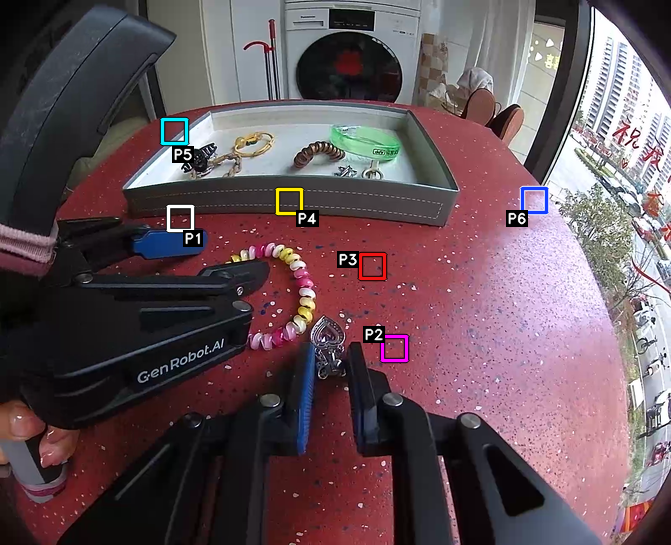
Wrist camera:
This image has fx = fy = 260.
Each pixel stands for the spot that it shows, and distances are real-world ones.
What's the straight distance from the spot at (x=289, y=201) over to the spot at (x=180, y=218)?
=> 10.2 centimeters
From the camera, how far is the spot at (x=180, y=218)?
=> 19.4 centimeters
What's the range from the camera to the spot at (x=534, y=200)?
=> 23.1 centimeters
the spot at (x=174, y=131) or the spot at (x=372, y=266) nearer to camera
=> the spot at (x=372, y=266)
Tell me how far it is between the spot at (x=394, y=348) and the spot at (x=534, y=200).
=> 27.7 centimeters
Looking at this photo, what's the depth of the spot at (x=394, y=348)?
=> 13.4 centimeters
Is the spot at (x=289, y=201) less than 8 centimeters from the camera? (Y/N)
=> N
